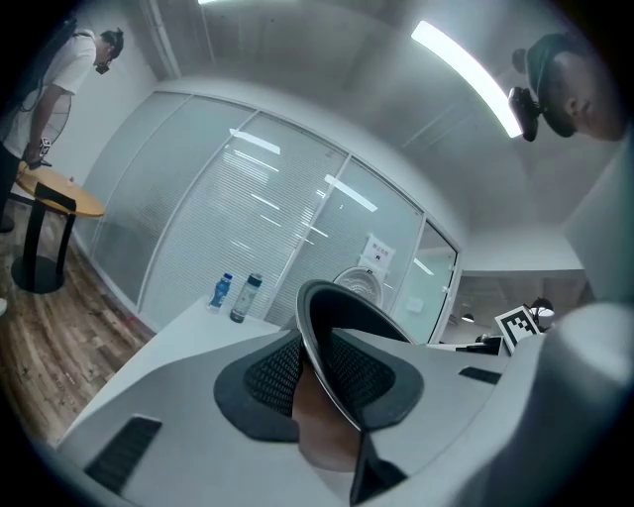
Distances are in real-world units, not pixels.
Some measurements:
Next, the distance between pixel [399, 137] and pixel [298, 248]. A rough figure will do. Don't use digits.
Answer: One hundred ninety-five centimetres
Next, the distance between pixel [236, 292] and pixel [261, 167]. A rough figure will do. Don't use digits.
Answer: One hundred seven centimetres
Next, the distance between pixel [345, 238] and pixel [282, 122]. A rough figure will do. Don't use digits.
Answer: One hundred thirty-seven centimetres
I want the one farther from the camera, pixel [399, 137] or pixel [236, 292].
Answer: Pixel [399, 137]
What's the depth to pixel [261, 167]? A rough figure will do. Don't use digits.
Answer: One hundred sixteen centimetres
Let me know the depth of pixel [312, 201]. A rough figure will do. Don't use digits.
Answer: One hundred twenty-four centimetres
